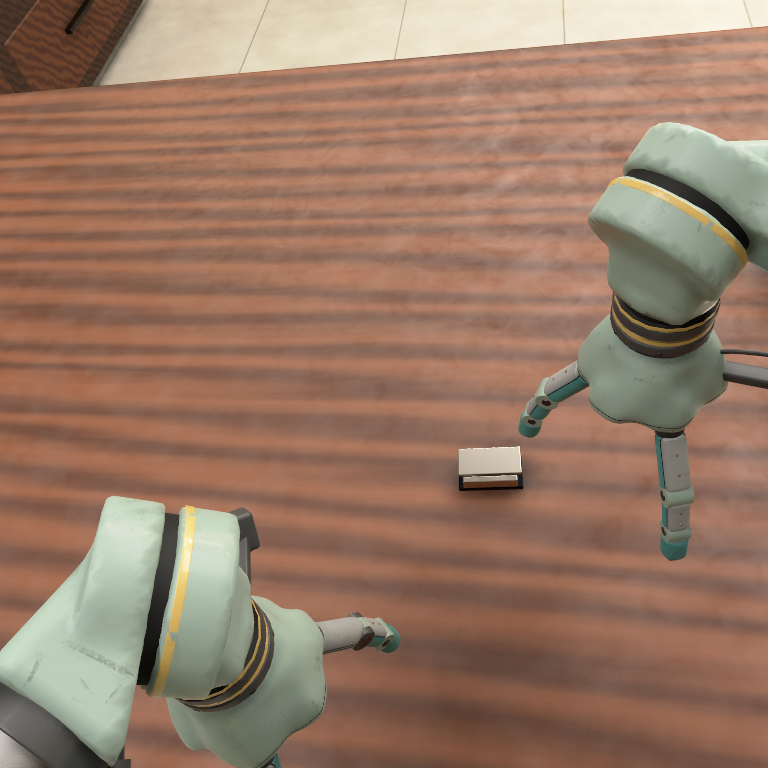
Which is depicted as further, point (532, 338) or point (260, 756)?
point (532, 338)

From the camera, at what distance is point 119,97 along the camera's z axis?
1218mm

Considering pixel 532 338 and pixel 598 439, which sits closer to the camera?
pixel 598 439

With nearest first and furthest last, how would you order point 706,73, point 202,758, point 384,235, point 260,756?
point 260,756, point 202,758, point 384,235, point 706,73

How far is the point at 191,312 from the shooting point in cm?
89.1

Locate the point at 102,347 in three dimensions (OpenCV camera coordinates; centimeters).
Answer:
(-34.0, -4.4, 88.1)

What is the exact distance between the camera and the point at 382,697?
59.3 centimetres

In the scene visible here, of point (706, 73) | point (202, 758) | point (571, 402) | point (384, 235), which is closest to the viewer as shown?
point (202, 758)

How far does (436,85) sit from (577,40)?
1822mm

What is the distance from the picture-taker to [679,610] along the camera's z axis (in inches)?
23.43

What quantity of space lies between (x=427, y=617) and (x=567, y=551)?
135 mm

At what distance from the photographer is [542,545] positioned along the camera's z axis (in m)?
0.646

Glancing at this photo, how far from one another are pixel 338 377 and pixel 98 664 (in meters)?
0.537

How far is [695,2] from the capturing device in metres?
2.630

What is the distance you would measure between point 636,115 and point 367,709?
808 millimetres

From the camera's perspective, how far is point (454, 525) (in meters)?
0.671

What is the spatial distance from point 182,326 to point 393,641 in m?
0.506

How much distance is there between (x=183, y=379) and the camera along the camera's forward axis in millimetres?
829

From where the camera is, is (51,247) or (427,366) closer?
(427,366)

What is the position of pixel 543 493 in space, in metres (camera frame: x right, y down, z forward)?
(0.148, 0.101, 0.675)

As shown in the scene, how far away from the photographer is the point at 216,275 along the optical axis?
92.2 cm

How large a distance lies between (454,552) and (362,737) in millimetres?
170

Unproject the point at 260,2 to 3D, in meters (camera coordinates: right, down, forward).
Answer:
(-0.538, -1.663, 3.179)
